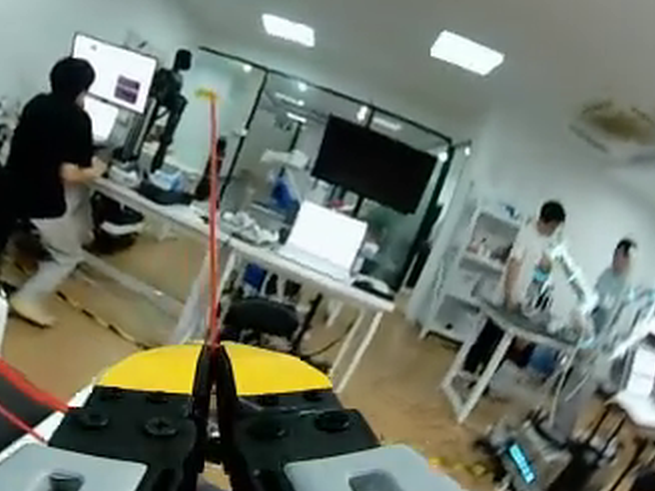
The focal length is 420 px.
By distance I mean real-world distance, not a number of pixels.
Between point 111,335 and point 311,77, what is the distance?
460.8 centimetres

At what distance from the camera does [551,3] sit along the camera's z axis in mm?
2046

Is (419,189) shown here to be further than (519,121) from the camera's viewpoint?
No

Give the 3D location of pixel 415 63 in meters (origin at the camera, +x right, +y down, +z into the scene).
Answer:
(1.009, -1.837, 4.111)

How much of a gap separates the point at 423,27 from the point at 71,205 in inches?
118.50

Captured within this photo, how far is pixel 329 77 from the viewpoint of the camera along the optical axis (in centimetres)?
552.8

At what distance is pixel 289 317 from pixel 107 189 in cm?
106.9

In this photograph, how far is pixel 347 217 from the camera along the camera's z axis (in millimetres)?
2184

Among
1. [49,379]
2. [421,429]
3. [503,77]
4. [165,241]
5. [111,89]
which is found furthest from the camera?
[165,241]

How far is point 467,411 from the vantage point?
9.022ft

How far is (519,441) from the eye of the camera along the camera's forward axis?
216.1 cm

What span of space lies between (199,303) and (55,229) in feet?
2.582

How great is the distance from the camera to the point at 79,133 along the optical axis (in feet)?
5.159

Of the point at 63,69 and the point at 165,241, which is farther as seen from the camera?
the point at 165,241

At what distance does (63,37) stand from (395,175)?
293.6cm

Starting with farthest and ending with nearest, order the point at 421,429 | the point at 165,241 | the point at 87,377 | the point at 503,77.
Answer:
the point at 165,241, the point at 503,77, the point at 421,429, the point at 87,377

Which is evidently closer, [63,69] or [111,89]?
[63,69]

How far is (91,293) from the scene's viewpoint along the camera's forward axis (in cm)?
224.0

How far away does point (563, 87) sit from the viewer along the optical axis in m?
3.135

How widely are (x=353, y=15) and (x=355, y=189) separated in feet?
6.943

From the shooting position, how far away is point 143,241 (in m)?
3.688

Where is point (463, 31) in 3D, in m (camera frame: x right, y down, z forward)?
(1.186, -1.604, 2.960)

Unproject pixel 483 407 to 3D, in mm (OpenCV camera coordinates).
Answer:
(1351, 1365, 3174)
